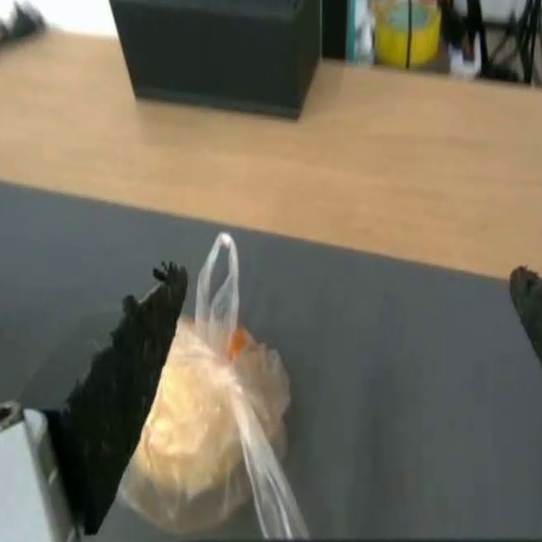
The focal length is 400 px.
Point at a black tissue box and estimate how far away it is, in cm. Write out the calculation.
Location: (219, 45)
Endpoints: (124, 52), (319, 52)
Span in pixels = 319 − 124 = 195 px
Real span ≈ 22.5 cm
Distance = focal length × real span ÷ span in pixels = 400 × 22.5 ÷ 195 = 46.2 cm
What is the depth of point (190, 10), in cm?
40.4
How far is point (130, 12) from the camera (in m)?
0.417
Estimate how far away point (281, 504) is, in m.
0.228
